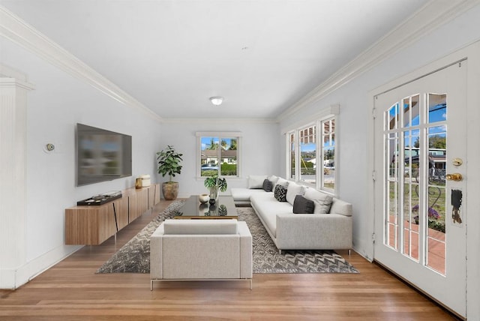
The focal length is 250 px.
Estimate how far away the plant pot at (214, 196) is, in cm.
443.8
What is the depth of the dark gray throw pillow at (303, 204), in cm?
358.3
